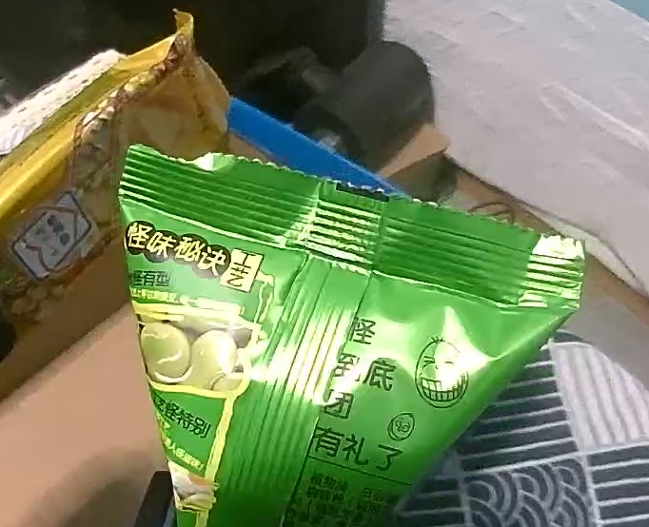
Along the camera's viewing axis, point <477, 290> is 3 inches out.
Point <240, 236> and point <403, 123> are 30 inches apart.
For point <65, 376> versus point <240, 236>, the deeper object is point <65, 376>.
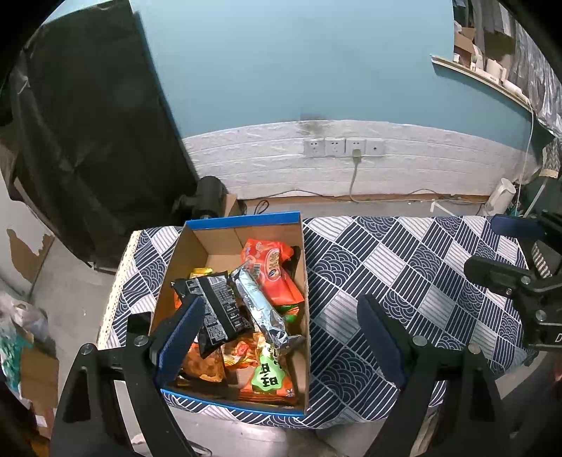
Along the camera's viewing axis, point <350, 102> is 24 inches out.
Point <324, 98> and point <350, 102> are 4 inches apart.
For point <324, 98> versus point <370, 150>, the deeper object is point <370, 150>.
